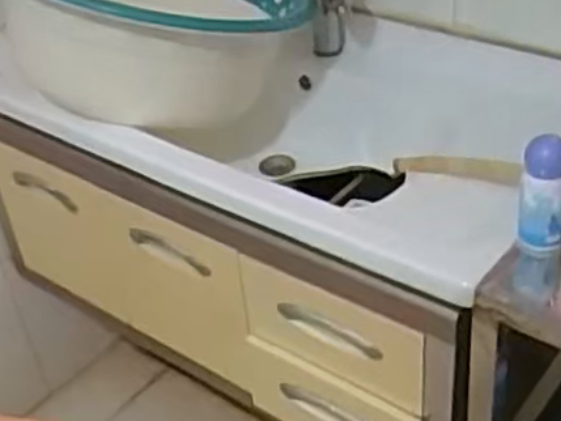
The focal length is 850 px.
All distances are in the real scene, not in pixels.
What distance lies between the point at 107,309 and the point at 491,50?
775 mm

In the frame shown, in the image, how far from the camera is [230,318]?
1.247 meters

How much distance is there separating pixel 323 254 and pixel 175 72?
322mm

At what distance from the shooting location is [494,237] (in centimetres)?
93.3

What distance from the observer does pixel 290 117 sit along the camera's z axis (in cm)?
147.5

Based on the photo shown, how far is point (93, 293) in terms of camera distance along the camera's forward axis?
1504mm

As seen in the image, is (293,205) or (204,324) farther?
(204,324)

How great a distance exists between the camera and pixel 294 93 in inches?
57.84

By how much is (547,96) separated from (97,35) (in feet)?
2.118

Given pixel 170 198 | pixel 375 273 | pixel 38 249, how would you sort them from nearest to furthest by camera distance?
pixel 375 273 < pixel 170 198 < pixel 38 249

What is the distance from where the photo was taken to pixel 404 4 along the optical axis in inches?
62.50

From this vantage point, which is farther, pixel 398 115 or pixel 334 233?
pixel 398 115

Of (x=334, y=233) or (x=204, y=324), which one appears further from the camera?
(x=204, y=324)

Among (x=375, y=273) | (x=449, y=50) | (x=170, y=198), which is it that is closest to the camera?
(x=375, y=273)

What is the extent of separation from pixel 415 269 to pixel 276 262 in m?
0.240

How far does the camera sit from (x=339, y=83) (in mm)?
1405

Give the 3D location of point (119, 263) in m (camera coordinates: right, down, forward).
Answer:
(-0.261, 0.086, 1.394)

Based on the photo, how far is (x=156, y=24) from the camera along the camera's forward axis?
107.8 cm

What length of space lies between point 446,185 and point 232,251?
30.6cm

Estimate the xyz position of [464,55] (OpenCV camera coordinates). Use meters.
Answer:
(0.286, -0.240, 1.320)

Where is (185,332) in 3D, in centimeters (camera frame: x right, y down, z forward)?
(-14.9, 19.1, 133.5)

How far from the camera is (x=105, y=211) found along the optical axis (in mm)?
1347

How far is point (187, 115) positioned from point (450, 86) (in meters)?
0.407
